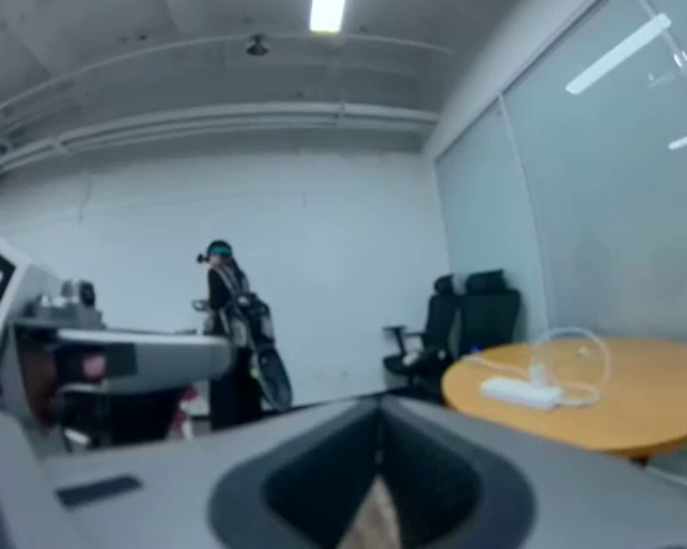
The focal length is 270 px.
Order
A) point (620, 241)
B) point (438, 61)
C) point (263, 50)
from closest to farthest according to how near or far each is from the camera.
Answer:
point (620, 241) → point (263, 50) → point (438, 61)

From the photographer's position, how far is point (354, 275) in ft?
8.467

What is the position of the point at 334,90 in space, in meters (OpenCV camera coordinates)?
(-0.133, -1.912, 2.471)

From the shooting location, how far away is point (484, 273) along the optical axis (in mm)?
1792

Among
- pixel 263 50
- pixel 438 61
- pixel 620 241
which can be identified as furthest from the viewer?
pixel 438 61

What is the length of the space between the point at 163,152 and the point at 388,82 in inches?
100.14

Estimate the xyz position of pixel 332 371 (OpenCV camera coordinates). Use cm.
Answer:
(-11.4, 93.5, 251.0)

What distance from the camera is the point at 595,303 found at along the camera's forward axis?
101.0cm

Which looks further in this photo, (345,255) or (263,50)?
(345,255)

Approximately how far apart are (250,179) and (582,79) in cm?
272.4

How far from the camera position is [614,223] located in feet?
2.847

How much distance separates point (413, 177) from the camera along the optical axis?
2.709 meters

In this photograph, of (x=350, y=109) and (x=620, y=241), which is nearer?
(x=620, y=241)

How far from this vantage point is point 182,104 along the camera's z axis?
2282 millimetres

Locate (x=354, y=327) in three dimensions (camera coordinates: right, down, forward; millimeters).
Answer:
(99, 507, 2551)

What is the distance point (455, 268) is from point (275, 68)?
2754 mm

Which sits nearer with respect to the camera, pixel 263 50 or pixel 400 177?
pixel 263 50

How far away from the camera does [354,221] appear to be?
2.618m

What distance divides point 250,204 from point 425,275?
187.9 centimetres

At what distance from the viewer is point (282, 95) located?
2.397 meters

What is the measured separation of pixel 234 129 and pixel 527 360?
272.5 centimetres

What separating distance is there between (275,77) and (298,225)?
158.4 centimetres

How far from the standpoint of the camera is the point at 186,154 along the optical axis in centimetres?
252.1
